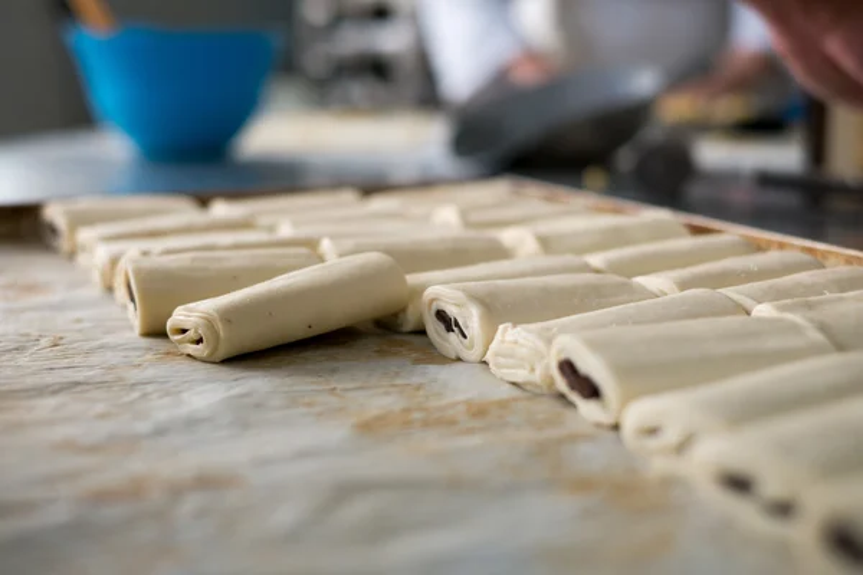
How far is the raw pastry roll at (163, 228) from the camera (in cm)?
72.3
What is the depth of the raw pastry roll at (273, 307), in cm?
57.8
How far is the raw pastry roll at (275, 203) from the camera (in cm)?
80.8
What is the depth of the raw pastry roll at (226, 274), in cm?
61.3
